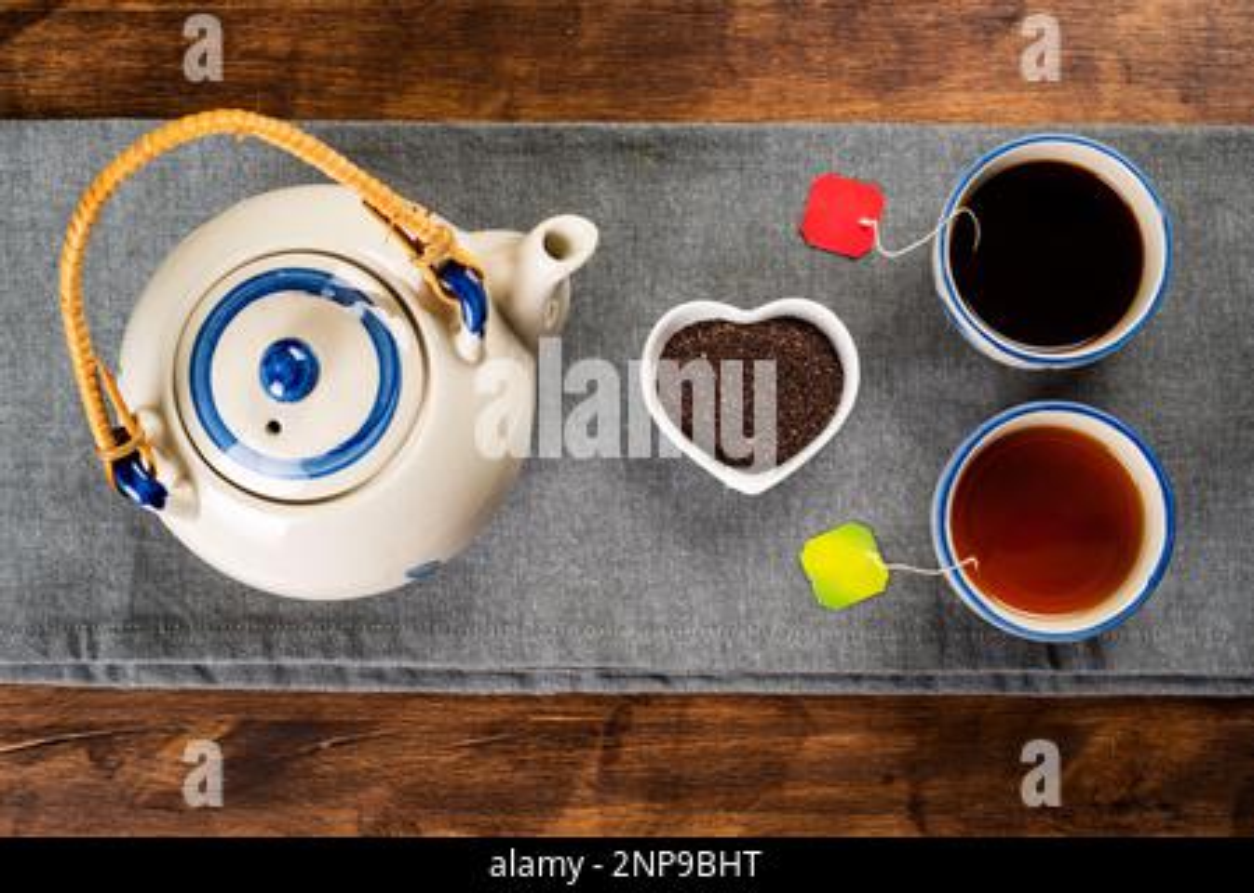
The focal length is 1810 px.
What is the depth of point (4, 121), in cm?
71.4
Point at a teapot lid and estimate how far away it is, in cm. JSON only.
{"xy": [300, 375], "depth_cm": 55.0}
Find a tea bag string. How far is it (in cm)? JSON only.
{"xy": [925, 235], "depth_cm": 70.6}
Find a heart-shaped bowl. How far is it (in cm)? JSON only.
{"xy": [747, 319], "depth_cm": 67.5}
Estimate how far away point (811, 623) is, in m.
0.693
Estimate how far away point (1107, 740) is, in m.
0.715
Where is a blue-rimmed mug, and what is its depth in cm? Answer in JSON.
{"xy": [1146, 492], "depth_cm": 64.4}
